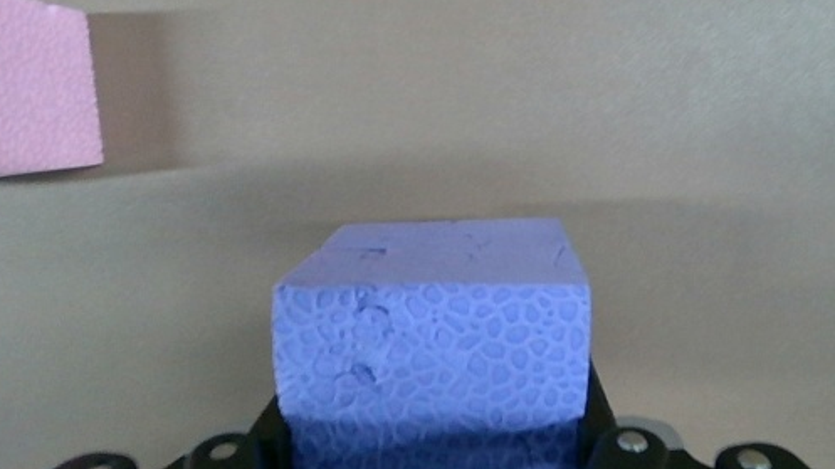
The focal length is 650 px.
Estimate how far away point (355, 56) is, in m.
0.247
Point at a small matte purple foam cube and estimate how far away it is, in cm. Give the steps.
Pixel: (430, 340)
Opposite edges: (276, 379), (587, 379)
Apparent size = 587 - 276 = 311 px
Real size: about 5.8 cm
Depth = focal length * real size / apparent size = 650 * 5.8 / 311 = 12.1 cm
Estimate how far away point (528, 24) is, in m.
0.244
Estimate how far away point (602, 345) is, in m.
0.245
